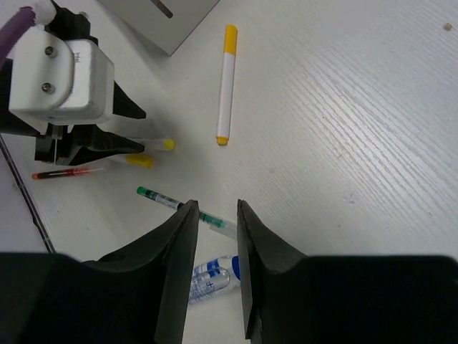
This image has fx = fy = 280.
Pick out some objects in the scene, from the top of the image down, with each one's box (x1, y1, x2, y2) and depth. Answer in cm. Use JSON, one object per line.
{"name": "gray box", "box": [98, 0, 219, 55], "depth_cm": 28.4}
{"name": "yellow and white marker", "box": [216, 24, 238, 145], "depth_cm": 28.5}
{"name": "green pen", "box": [137, 186, 237, 240], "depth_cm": 28.0}
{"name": "clear plastic bottle", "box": [193, 255, 238, 276], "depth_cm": 27.8}
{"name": "clear plastic bottle", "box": [188, 256, 240, 305], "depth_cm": 28.0}

